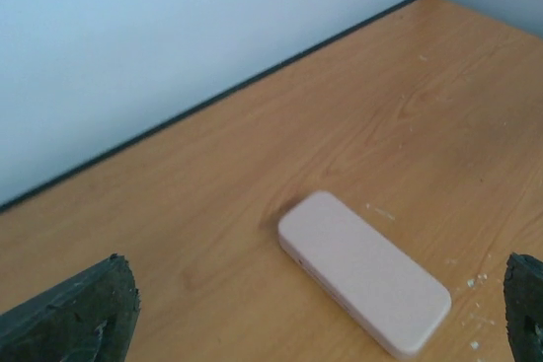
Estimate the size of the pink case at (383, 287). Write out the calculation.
True size: about 16.2 cm
Edges: (297, 205), (431, 334)
Apparent size = sqrt((431 - 297)^2 + (334 - 205)^2) = 186 px
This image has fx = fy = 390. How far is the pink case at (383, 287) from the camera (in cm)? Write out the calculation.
Distance = focal length * true size / apparent size = 390 * 16.2 / 186 = 34.0 cm
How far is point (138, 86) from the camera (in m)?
0.485
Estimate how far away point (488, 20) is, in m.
0.718
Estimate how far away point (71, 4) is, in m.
0.382
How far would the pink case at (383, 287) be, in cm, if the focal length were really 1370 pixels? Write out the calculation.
Distance = focal length * true size / apparent size = 1370 * 16.2 / 186 = 119.3 cm
